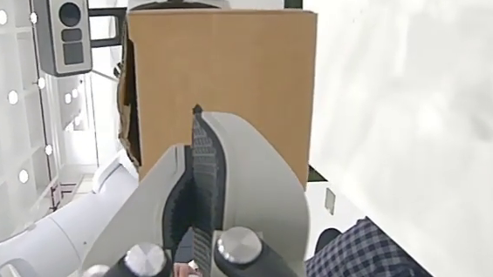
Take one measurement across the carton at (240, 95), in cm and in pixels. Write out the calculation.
True span ~ 7.6 cm
Edge pixels: (137, 92), (312, 98)
Apparent span = sqrt((312 - 137)**2 + (98 - 92)**2) = 175 px
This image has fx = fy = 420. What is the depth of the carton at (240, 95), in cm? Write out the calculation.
Depth = focal length * true span / apparent span = 420 * 7.6 / 175 = 18.2 cm
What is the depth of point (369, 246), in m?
0.76
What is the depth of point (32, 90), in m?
7.28
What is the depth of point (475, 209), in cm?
33.4
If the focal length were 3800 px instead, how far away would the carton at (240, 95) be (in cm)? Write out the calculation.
Depth = focal length * true span / apparent span = 3800 * 7.6 / 175 = 165.0 cm
